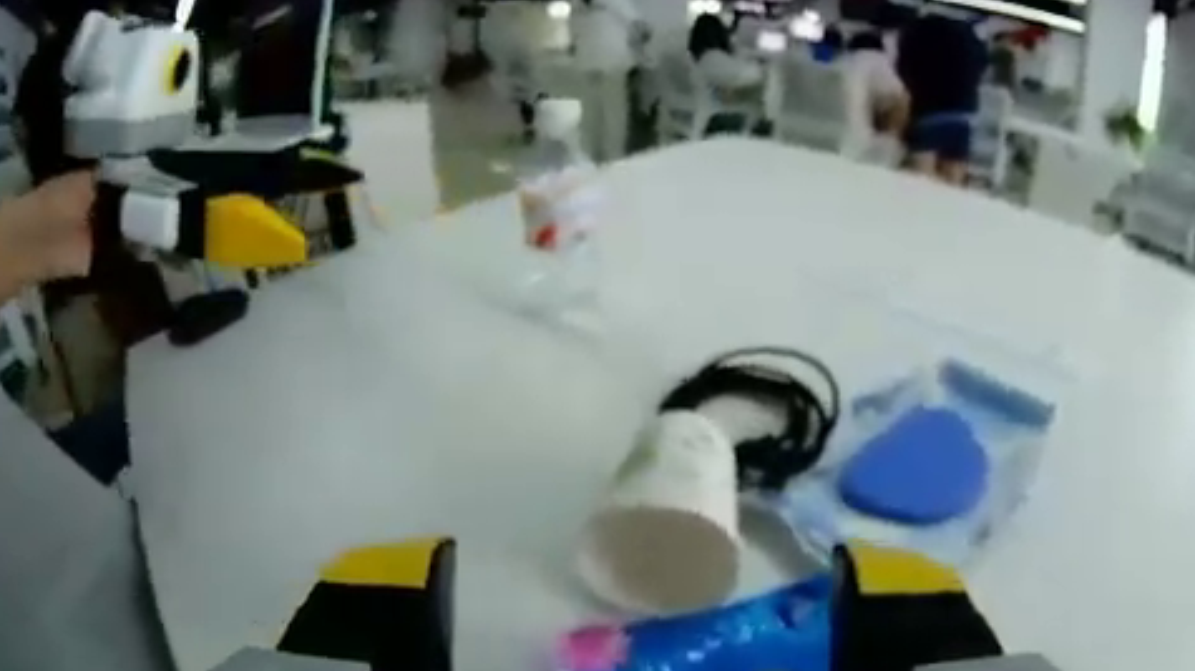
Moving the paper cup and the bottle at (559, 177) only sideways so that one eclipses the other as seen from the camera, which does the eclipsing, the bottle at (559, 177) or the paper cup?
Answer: The paper cup.
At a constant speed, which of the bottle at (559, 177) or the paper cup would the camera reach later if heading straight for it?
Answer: The bottle.
